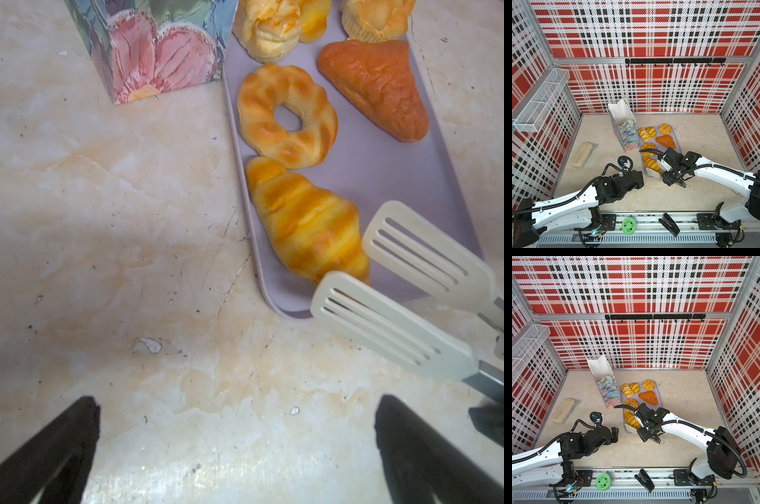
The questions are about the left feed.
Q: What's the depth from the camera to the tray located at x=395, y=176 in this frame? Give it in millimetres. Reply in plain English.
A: About 324 mm.
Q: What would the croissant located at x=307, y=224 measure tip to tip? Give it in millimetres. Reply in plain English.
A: Probably 113 mm.
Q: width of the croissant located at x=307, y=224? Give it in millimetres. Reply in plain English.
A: 68 mm, roughly.
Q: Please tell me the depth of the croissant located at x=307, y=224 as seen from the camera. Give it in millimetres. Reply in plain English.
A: Close to 227 mm.
